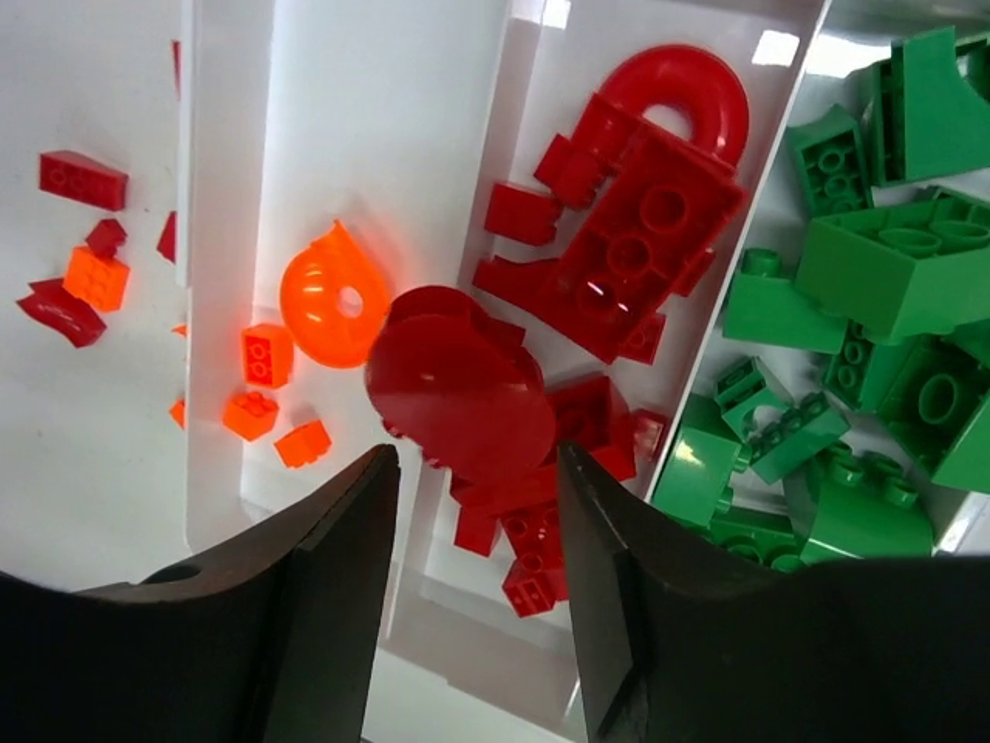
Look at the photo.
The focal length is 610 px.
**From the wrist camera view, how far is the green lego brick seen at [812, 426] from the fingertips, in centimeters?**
I estimate 11.2 cm.

